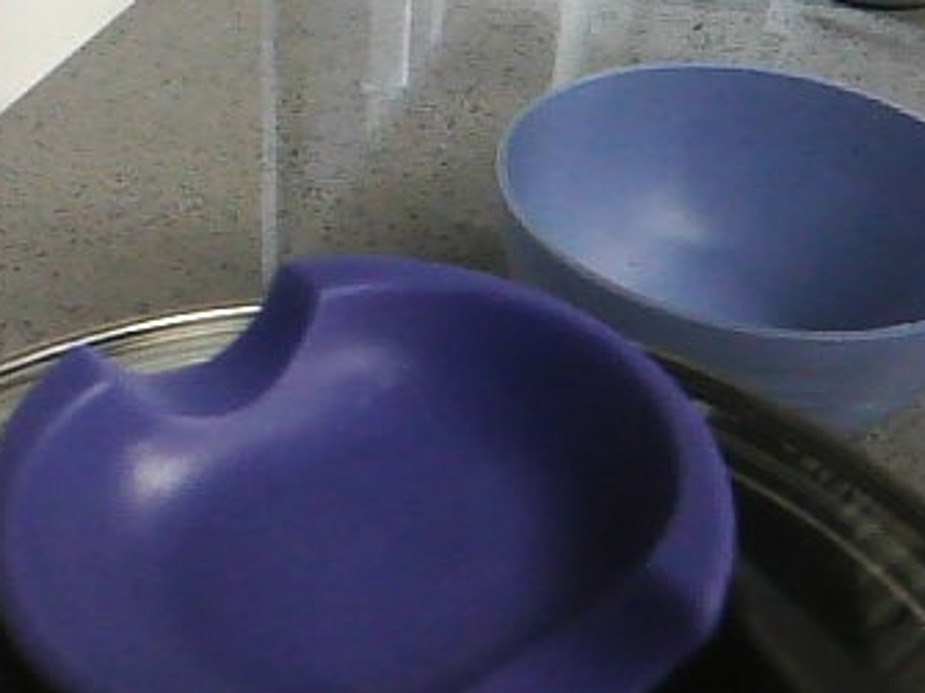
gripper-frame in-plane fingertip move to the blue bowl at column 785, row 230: 14.7 centimeters to the right and 8.4 centimeters down.
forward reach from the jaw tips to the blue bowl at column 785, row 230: 33.1 centimeters.
